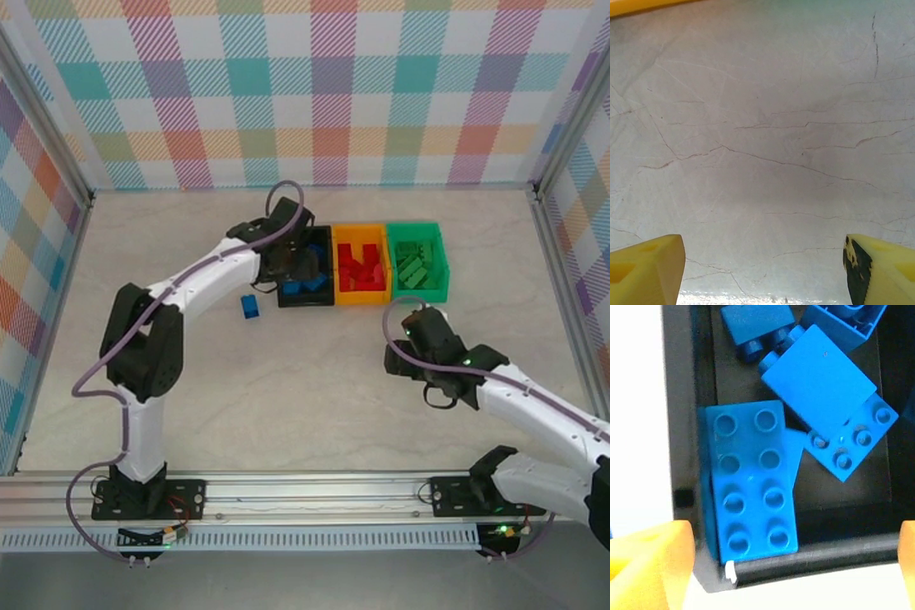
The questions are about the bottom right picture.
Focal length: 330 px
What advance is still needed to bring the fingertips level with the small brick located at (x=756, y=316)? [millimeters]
Around 94 mm
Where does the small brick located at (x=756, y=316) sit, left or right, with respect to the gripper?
Left
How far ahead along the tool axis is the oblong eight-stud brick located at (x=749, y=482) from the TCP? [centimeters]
Around 4.0 cm
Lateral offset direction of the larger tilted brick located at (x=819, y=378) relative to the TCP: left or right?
Right
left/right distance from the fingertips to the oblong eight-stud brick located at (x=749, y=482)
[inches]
0.7 in to the left
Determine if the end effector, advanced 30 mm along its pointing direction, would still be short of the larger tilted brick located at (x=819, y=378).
Yep
